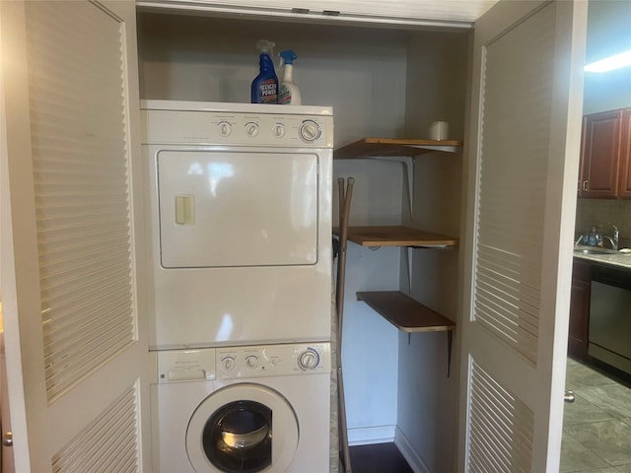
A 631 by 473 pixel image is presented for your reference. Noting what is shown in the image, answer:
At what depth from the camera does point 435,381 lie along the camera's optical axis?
212cm

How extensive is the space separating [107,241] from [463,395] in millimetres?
1337

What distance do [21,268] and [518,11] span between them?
1.42m

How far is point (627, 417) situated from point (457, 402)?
1.82 meters

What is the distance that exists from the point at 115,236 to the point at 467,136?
4.05 ft

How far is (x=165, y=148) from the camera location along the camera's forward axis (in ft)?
4.99

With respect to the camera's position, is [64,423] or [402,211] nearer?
[64,423]

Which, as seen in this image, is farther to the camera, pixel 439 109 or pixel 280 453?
pixel 439 109

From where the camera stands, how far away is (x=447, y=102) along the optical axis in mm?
2004

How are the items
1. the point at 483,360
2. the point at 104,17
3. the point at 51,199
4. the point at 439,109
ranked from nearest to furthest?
1. the point at 51,199
2. the point at 104,17
3. the point at 483,360
4. the point at 439,109

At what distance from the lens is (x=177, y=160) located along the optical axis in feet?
5.04

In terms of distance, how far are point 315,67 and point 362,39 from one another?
0.94ft

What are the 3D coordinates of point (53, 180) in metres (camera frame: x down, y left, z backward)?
(-0.13, 0.61, -1.00)

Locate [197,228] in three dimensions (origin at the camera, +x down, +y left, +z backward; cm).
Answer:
(-3, 43, -157)

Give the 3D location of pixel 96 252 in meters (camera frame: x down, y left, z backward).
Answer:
(0.04, 0.60, -1.19)

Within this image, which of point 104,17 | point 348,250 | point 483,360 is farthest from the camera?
point 348,250

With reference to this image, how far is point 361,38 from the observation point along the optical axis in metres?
2.32

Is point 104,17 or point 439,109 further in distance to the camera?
point 439,109

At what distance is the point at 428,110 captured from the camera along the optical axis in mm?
2176

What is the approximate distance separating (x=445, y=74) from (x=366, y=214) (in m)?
0.85

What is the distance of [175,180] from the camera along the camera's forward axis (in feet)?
5.06

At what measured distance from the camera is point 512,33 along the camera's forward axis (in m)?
1.28

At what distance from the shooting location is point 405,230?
2301 millimetres
